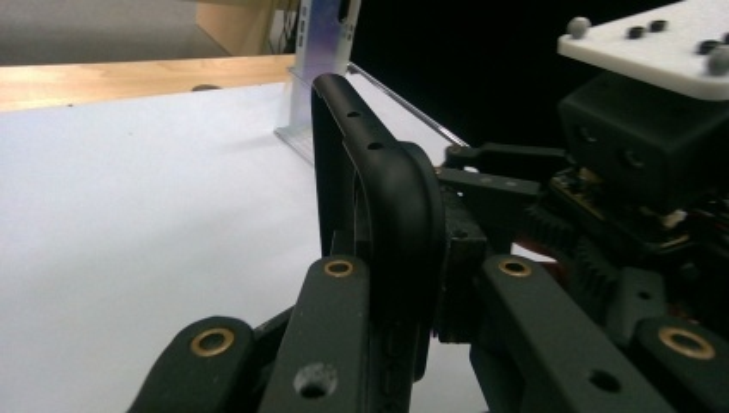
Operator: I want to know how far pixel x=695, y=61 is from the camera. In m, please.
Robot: 0.096 m
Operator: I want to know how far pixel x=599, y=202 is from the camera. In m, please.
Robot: 0.131 m
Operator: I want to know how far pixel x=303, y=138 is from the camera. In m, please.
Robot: 0.404 m
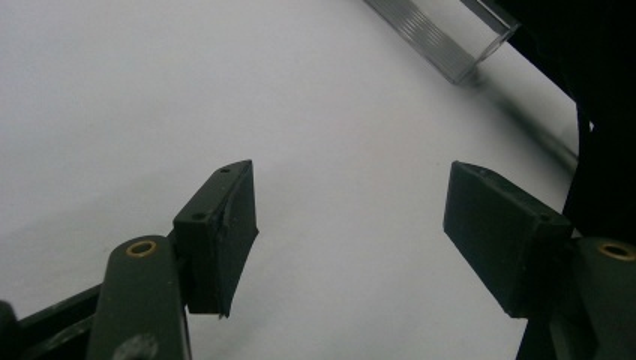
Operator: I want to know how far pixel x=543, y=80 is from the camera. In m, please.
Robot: 0.474 m
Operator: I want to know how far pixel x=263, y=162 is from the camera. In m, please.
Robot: 0.194 m
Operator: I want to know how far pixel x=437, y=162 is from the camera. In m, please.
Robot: 0.267 m
